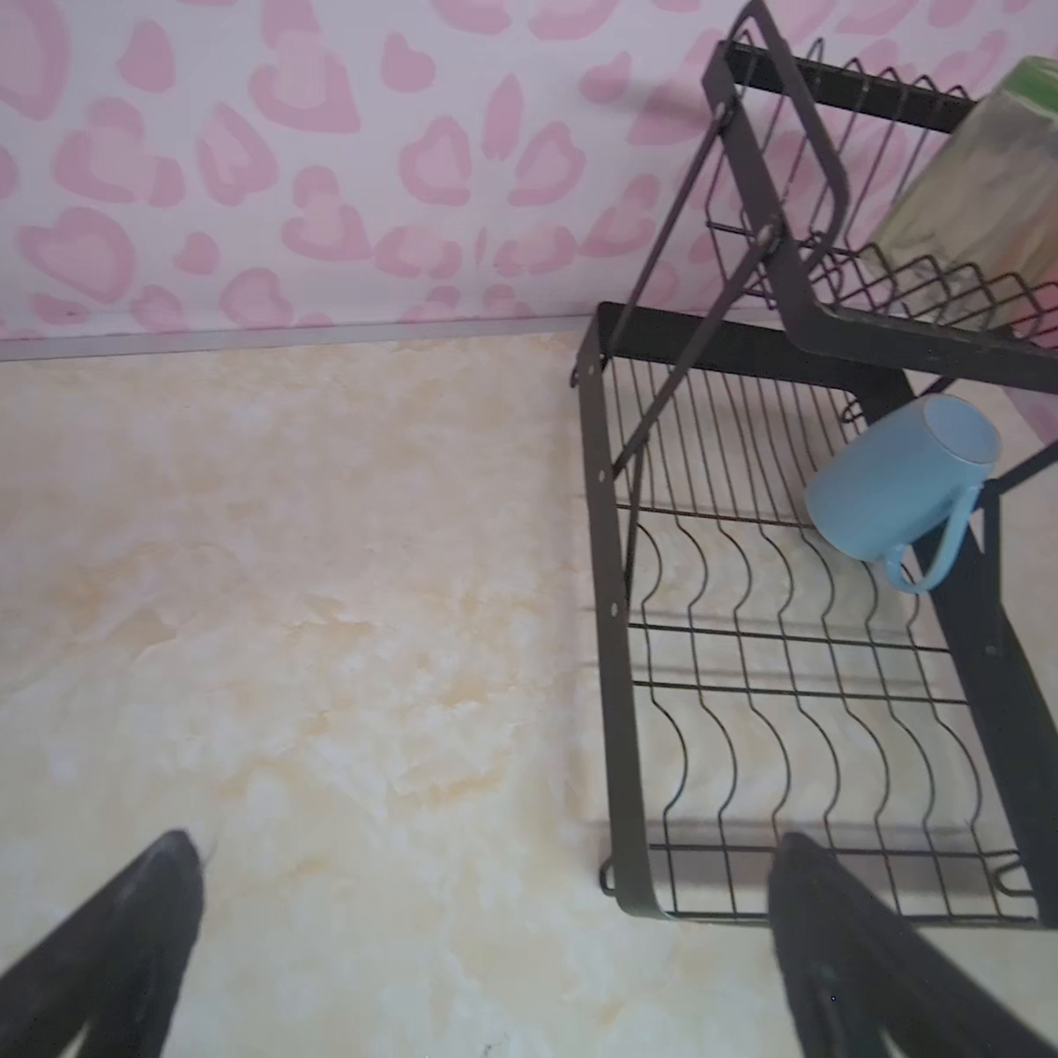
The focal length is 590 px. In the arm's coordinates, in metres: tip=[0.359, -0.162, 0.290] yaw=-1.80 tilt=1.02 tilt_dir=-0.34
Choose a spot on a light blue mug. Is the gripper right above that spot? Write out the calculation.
Light blue mug: at (903, 482)
Where the gripper would land: (396, 895)
Error right in the picture: about 0.327 m
Error up in the picture: about 0.227 m
Picture right, in the arm's axes = (cos(yaw), sin(yaw)) = (cos(-1.80), sin(-1.80)) = (-0.227, -0.974)
Picture up, in the arm's axes = (-sin(yaw), cos(yaw)) = (0.974, -0.227)
Move = error right * picture right + error up * picture up = 0.327 * (-0.227, -0.974) + 0.227 * (0.974, -0.227) = (0.147, -0.370) m
Goal = tip + move = (0.359, -0.162) + (0.147, -0.370) = (0.506, -0.532) m
Length of the move = sqrt(0.147^2 + (-0.370)^2) = 0.398 m
Lined up (within 0.02 m)? 0.398 >= 0.02, so no
